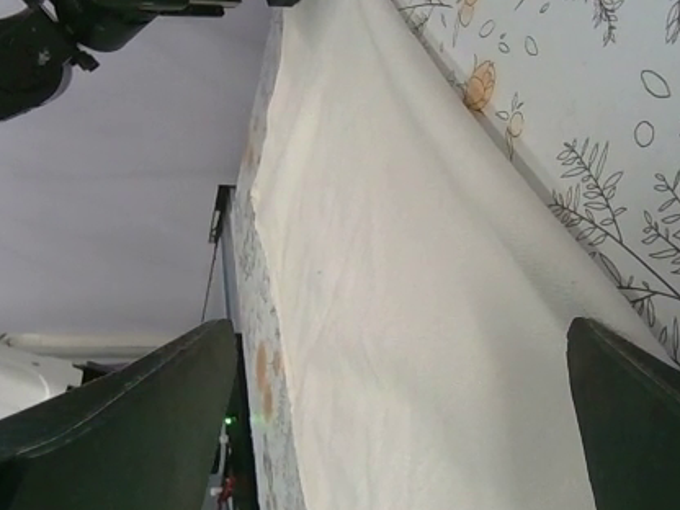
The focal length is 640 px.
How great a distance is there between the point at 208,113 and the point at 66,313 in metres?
0.362

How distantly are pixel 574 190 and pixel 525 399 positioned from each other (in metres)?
0.060

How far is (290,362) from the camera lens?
434 millimetres

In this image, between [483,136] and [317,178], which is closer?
[483,136]

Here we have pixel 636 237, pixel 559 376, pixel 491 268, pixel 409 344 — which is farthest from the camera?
pixel 409 344

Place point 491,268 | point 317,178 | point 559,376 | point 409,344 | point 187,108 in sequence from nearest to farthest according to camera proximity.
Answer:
1. point 559,376
2. point 491,268
3. point 409,344
4. point 317,178
5. point 187,108

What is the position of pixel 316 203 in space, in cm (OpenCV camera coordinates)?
(-1.4, -3.2, 40.0)

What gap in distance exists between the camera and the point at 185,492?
0.120 m

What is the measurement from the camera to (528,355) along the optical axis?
178 millimetres

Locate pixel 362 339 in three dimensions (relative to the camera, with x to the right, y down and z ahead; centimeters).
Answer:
(1.1, 4.0, 30.6)

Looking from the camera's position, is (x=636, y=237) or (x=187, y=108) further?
(x=187, y=108)

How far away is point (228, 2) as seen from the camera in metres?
0.431

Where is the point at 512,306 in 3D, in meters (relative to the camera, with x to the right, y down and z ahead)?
(0.051, 0.015, 0.187)

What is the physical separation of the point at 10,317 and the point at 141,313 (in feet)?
0.517

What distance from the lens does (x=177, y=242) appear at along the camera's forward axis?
83.6cm

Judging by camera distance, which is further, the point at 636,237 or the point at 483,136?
the point at 483,136

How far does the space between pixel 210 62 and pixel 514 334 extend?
1.828ft

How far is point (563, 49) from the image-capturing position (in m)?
0.171

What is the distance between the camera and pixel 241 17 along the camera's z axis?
630mm

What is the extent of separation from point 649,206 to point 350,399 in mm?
206

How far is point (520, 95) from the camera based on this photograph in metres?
0.190

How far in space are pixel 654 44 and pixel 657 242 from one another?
45 millimetres

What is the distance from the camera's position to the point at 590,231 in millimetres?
156
